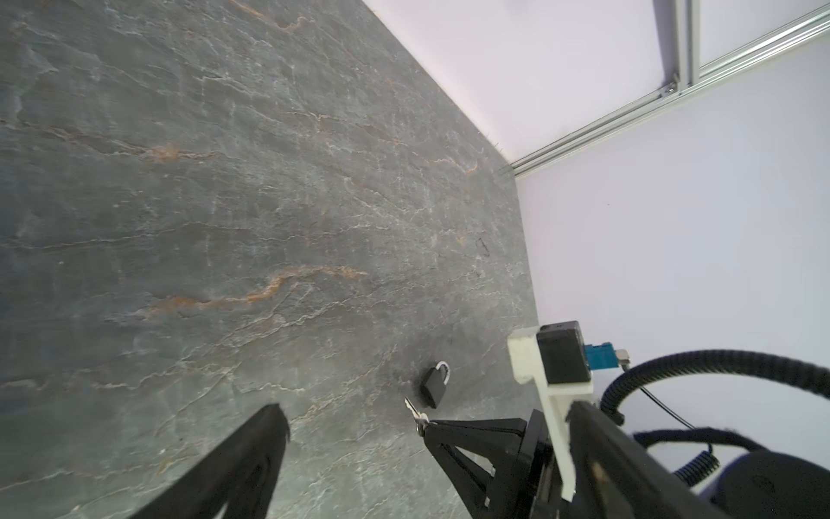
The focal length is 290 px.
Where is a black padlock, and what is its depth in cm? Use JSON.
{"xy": [433, 386], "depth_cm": 33.7}
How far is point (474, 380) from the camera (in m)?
0.42
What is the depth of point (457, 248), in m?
0.48
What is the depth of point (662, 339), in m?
0.57
